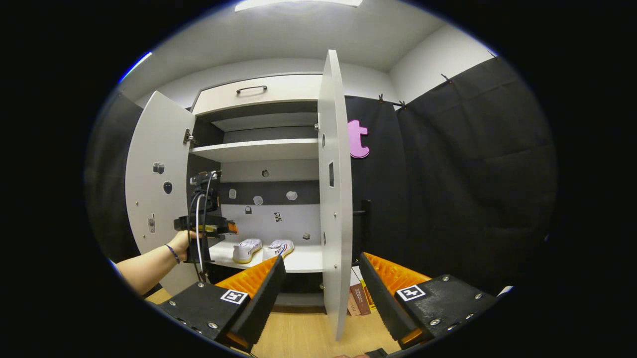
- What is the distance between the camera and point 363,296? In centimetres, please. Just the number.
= 40.2
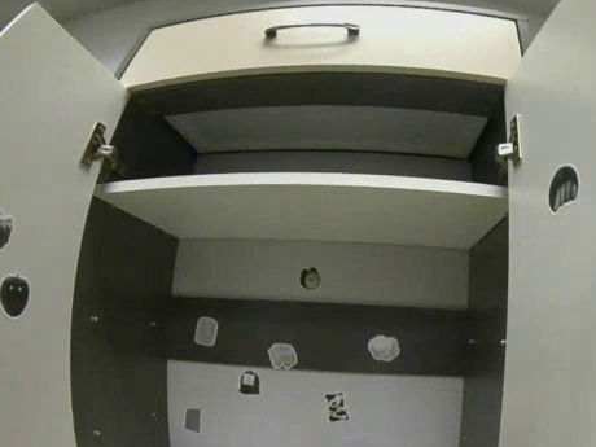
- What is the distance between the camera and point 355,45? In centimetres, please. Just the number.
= 47.2
